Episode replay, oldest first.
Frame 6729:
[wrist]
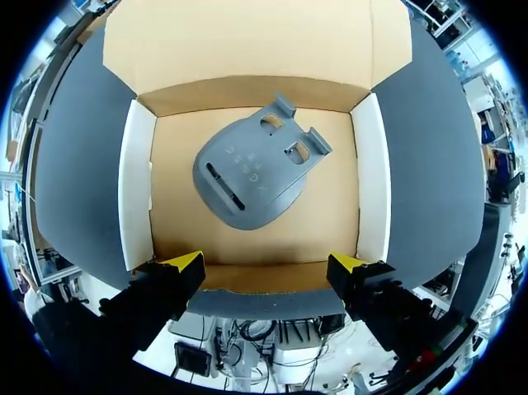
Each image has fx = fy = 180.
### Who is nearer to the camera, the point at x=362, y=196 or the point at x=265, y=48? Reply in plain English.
The point at x=265, y=48 is closer.

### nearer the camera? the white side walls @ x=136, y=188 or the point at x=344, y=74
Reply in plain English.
The closer one is the point at x=344, y=74.

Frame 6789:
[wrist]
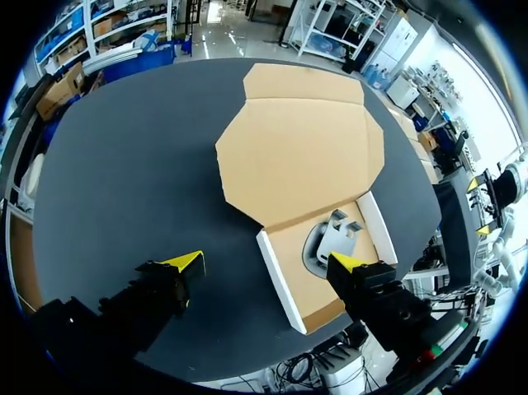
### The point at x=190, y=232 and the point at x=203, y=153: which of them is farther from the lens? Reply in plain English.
The point at x=203, y=153.

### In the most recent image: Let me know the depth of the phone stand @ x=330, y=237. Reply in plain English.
The phone stand @ x=330, y=237 sits about 22.4 cm away.

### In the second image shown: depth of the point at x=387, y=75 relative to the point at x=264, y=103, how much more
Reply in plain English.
Estimated 220.8 cm.

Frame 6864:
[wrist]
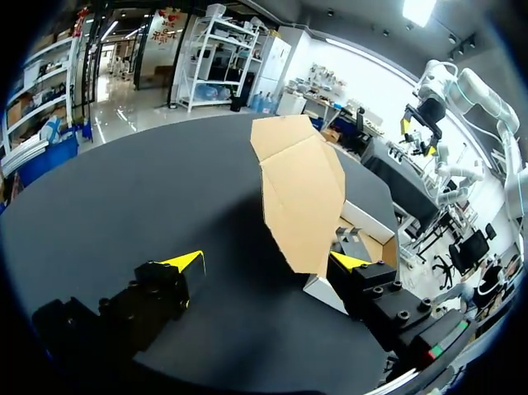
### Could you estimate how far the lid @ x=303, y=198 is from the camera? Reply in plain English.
About 19.1 cm from the camera.

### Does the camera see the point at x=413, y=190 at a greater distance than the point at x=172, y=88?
No.

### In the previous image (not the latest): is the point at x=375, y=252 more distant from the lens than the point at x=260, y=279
Yes.

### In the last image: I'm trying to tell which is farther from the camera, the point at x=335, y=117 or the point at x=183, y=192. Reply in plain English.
The point at x=335, y=117 is further.

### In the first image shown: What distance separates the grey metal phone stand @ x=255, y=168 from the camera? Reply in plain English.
Close to 11.6 cm.

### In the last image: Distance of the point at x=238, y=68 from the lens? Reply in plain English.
I'd say 290.7 cm.

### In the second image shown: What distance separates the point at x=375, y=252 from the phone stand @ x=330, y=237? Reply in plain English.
It comes to 11.8 cm.

